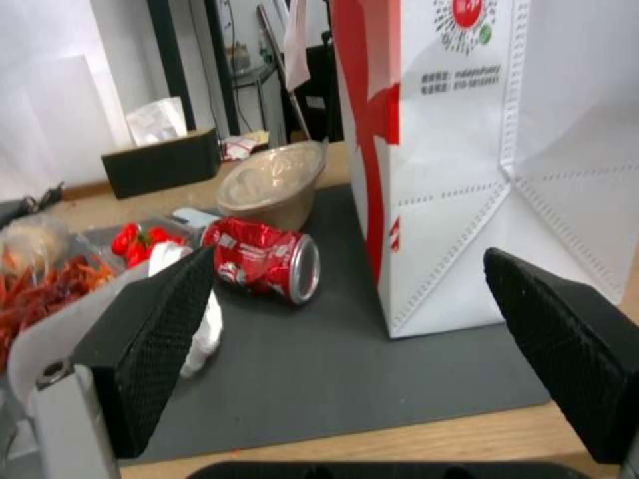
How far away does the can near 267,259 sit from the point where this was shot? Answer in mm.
I'd estimate 335 millimeters.
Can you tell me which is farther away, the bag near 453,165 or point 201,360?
The more distant is point 201,360.
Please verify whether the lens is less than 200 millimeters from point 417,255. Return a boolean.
False
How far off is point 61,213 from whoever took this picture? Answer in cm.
Looks like 71.2 centimeters.
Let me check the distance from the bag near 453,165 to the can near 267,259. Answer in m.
Approximately 0.192 meters.
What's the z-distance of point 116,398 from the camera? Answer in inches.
Approximately 2.8 inches.
